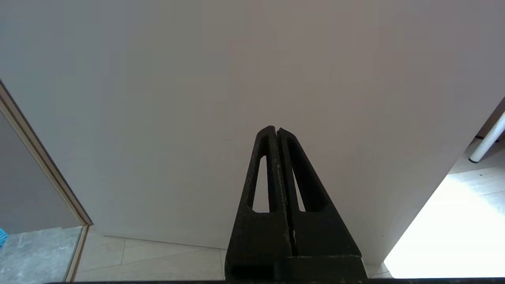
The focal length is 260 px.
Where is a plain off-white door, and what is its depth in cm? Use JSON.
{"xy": [252, 79], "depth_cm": 45.8}
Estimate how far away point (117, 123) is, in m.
0.555
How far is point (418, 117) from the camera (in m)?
0.470
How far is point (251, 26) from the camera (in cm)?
39.8
